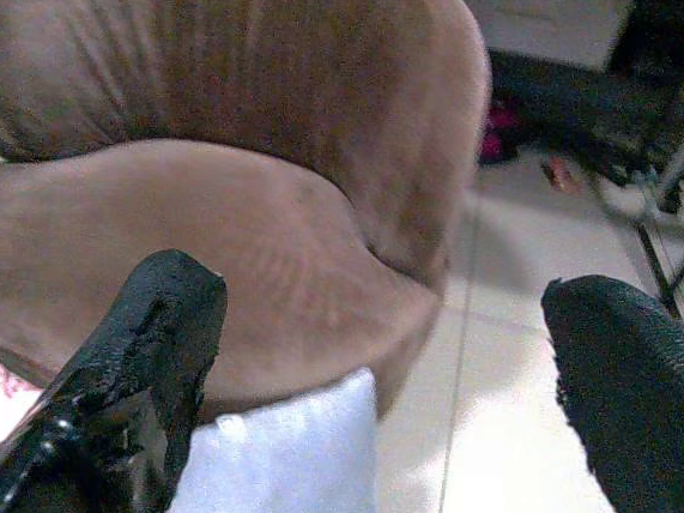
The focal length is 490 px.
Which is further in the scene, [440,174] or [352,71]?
[352,71]

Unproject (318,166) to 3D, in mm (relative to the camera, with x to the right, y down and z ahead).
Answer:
(-44, -163, 881)

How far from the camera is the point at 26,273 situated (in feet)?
2.06

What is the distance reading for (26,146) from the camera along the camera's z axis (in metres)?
0.83

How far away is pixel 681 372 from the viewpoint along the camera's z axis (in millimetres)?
65

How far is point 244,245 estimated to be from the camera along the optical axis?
2.240 ft

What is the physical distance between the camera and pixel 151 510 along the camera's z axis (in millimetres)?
68

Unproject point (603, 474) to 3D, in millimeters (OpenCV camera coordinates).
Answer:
(44, 37, 83)

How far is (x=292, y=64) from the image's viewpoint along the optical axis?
819 mm

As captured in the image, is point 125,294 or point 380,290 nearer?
point 125,294

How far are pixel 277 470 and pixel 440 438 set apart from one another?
0.48 metres

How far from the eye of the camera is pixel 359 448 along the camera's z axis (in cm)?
57.4

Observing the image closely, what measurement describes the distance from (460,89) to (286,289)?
1.124ft

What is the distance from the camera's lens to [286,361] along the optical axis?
58.5 centimetres

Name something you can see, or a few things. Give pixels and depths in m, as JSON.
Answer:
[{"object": "grey pillow", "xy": [290, 457], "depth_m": 0.537}]

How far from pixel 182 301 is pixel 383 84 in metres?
0.67

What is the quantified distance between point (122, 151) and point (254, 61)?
11.46 inches

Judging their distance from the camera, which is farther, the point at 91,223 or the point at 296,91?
the point at 296,91
